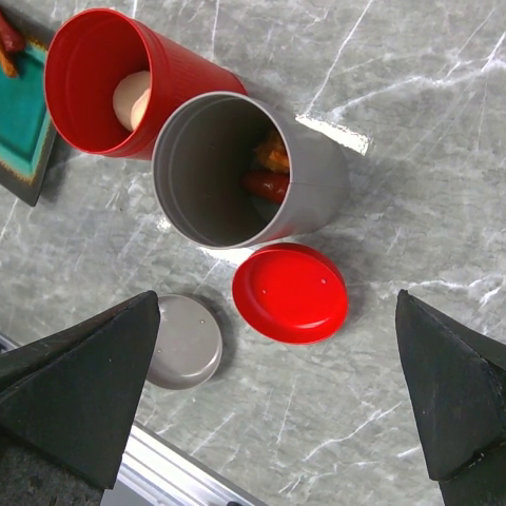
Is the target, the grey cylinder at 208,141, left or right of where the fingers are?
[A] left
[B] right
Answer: A
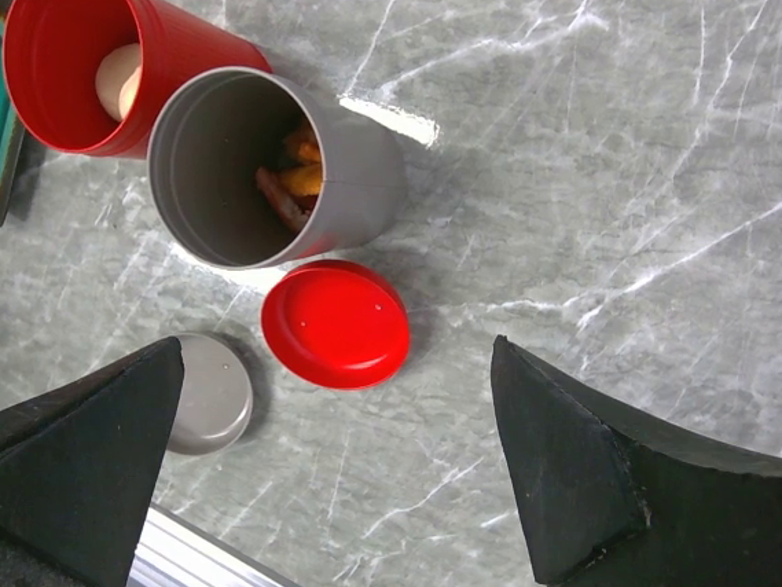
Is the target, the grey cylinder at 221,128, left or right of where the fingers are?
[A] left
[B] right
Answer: A
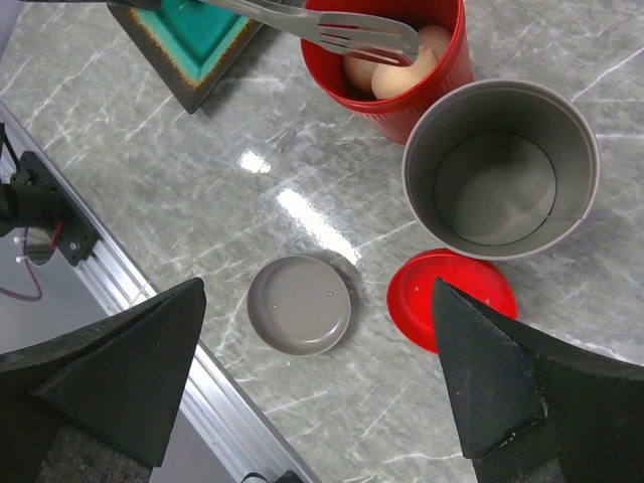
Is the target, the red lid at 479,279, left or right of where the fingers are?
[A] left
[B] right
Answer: B
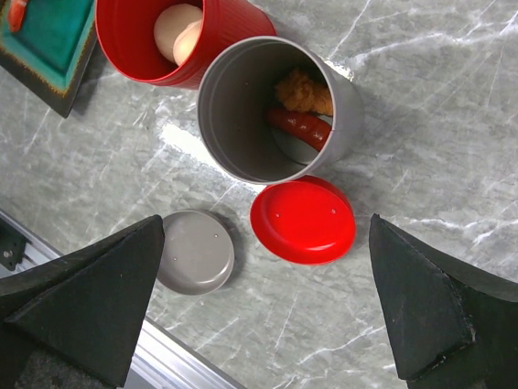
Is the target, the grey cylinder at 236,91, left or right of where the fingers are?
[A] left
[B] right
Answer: A
